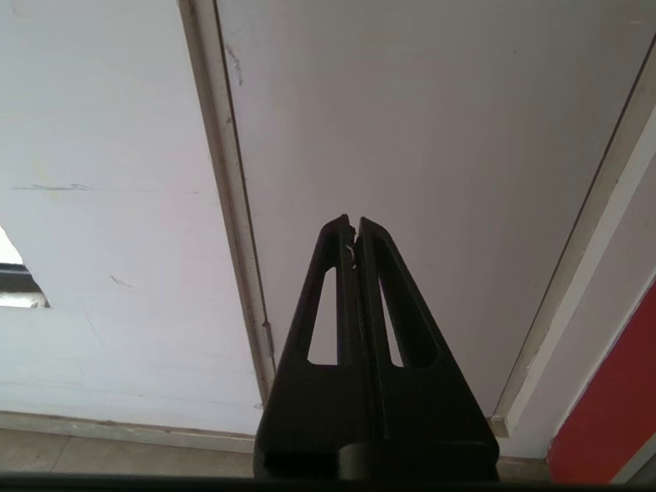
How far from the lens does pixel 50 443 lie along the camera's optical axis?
114.5 centimetres

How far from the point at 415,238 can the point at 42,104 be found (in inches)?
21.59

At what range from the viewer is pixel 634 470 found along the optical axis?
2.356ft

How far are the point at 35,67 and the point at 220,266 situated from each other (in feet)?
1.21

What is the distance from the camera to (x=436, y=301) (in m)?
0.74

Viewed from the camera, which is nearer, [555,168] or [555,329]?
[555,168]

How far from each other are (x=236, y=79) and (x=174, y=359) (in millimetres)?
605

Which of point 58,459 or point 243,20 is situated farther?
point 58,459

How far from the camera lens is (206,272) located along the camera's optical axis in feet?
2.43

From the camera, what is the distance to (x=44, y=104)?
58.1 cm

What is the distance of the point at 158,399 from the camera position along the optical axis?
1.02 m

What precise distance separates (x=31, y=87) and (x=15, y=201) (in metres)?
0.22

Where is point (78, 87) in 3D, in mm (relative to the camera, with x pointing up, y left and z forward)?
(204, 321, 561)

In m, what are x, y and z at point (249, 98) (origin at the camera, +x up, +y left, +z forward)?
(0.189, 0.101, 0.568)

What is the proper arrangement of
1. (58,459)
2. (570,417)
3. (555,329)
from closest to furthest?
(555,329) → (570,417) → (58,459)

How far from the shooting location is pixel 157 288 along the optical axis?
78.1 cm

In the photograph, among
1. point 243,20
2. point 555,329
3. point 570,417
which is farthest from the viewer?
point 570,417

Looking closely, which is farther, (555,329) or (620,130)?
(555,329)

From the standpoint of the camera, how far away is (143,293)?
79.3 centimetres

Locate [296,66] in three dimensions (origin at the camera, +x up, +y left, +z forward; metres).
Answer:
(0.216, 0.038, 0.536)

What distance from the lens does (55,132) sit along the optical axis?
0.61 meters

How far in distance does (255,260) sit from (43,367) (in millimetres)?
646

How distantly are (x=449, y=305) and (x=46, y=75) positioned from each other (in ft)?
2.19
